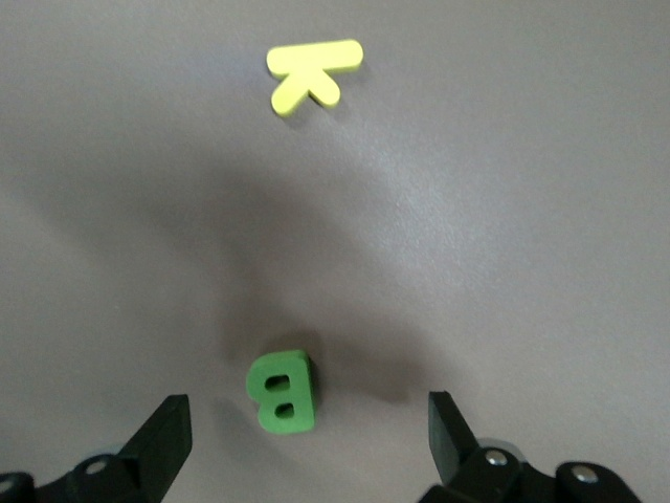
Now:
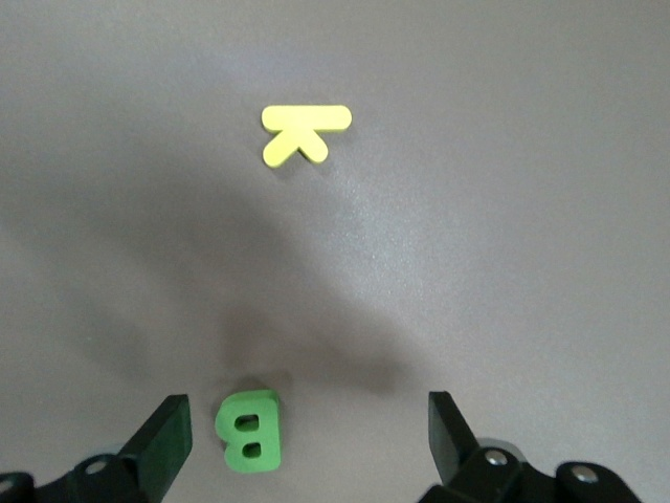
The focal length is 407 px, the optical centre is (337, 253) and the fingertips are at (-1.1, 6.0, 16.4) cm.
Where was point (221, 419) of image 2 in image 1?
[251, 380]
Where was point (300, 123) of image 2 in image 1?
[309, 63]
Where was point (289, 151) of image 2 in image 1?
[299, 96]
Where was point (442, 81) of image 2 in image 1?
[462, 2]
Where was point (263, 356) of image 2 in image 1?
[290, 316]
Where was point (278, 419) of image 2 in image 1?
[310, 380]
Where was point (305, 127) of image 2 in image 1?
[314, 68]
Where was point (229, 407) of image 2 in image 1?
[259, 368]
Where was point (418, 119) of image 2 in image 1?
[437, 49]
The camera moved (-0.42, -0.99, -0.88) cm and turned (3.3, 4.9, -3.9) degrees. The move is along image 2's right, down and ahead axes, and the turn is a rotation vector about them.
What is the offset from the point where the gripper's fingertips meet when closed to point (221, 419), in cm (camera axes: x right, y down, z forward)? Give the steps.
Match in image 1: (251, 380)
Lens distortion: small
With the camera's turn undone = (251, 380) rotated by (-3.3, -4.9, 3.9) degrees = (202, 402)
Disparity in x = 202 - 221 = -19 px
Pixels from centre = 202 - 337 = -135 px
Depth = (focal length * move right - pixels from centre * move ahead) / disparity = (407 * (-0.42) - (-135) * (-0.88)) / (-19) = (-170.94 - 118.8) / (-19) = -289.74 / (-19) = 15.2 cm
Right of the camera = (x - centre x) * depth / focal length = (221 - 337) * 15.2 / 407 = -4.3 cm
Down from the camera = (y - centre y) * depth / focal length = (419 - 253) * 15.2 / 407 = 6.2 cm
From the fingertips = (right, down, depth) - fingertips = (-4.3, 6.2, 15.2) - (-1.1, 6.0, 16.4) = (-3.2, 0.2, -1.2) cm
Would the fingertips close on that exact spot? maybe
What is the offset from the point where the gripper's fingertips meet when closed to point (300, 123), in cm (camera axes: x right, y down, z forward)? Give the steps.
Match in image 1: (309, 63)
Lens distortion: small
With the camera's turn undone = (309, 63) rotated by (-3.3, -4.9, 3.9) degrees = (287, 87)
Disparity in y = 87 - 123 = -36 px
Pixels from centre = 87 - 253 = -166 px
Depth = (focal length * move down - pixels from centre * move ahead) / disparity = (407 * (-0.99) - (-166) * (-0.88)) / (-36) = (-402.93 - 146.08) / (-36) = -549.01 / (-36) = 15.3 cm
Right of the camera = (x - centre x) * depth / focal length = (300 - 337) * 15.3 / 407 = -1.4 cm
Down from the camera = (y - centre y) * depth / focal length = (123 - 253) * 15.3 / 407 = -4.9 cm
From the fingertips = (right, down, depth) - fingertips = (-1.4, -4.9, 15.3) - (-1.1, 6.0, 16.4) = (-0.3, -10.9, -1.1) cm
Would the fingertips close on that exact spot? no
